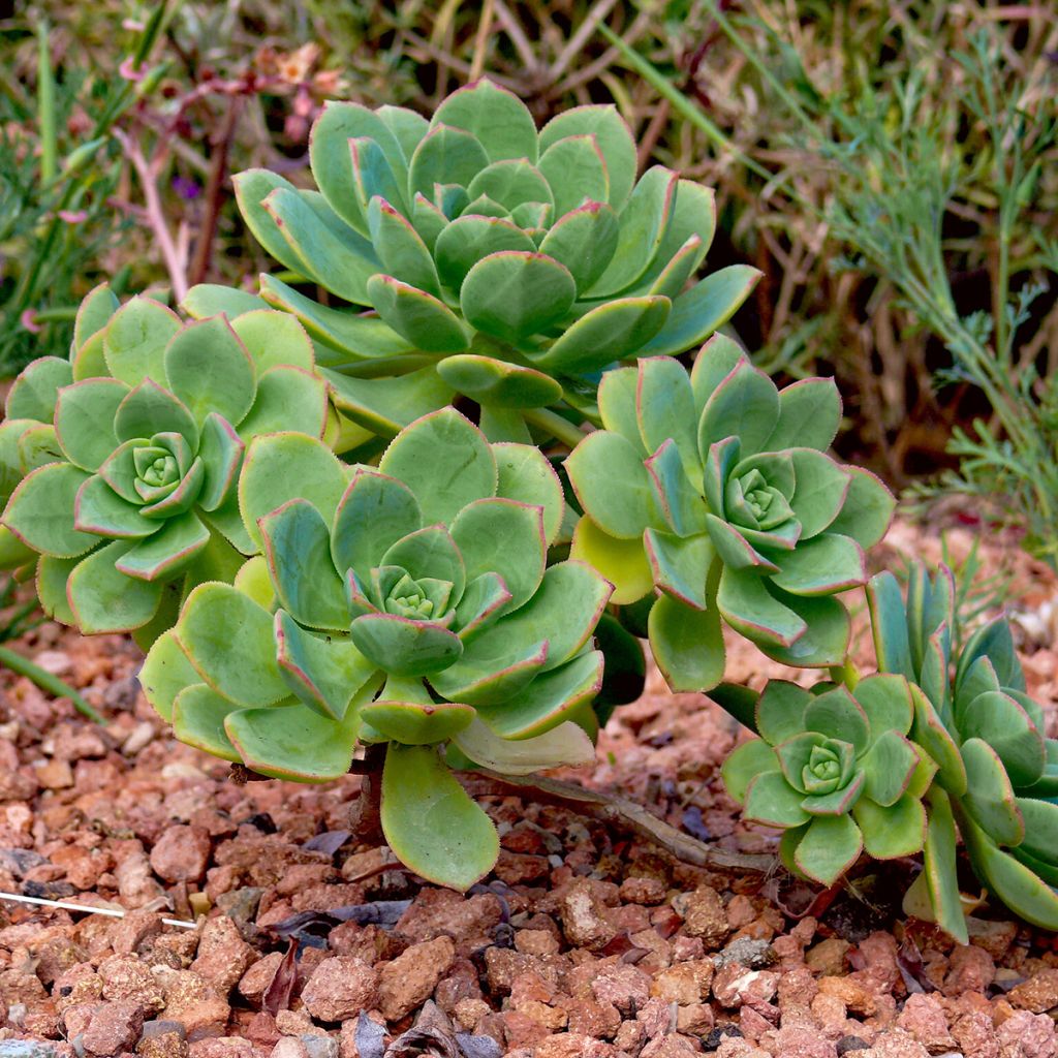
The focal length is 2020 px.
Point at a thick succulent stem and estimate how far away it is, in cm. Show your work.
Pixel: (619, 816)
Edges: (467, 775), (772, 870)
Size in the image = sqrt((772 - 467)^2 + (870 - 775)^2) = 319 px
True size ≈ 9.8 cm
Distance from the camera = focal length * true size / size in the image = 2020 * 9.8 / 319 = 62.1 cm
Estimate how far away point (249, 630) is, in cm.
53.2
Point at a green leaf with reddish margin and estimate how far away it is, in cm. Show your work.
Pixel: (435, 820)
Edges: (389, 747), (474, 882)
Size in the image = sqrt((474 - 389)^2 + (882 - 747)^2) = 160 px
True size ≈ 4.3 cm
Distance from the camera = focal length * true size / size in the image = 2020 * 4.3 / 160 = 54.3 cm
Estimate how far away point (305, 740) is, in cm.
53.0
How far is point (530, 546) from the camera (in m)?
0.54
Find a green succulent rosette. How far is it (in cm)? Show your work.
Pixel: (488, 258)
Edges: (195, 292), (754, 279)
Size in the image = sqrt((754 - 195)^2 + (292 - 279)^2) = 559 px
True size ≈ 16.2 cm
Distance from the camera = focal length * true size / size in the image = 2020 * 16.2 / 559 = 58.5 cm
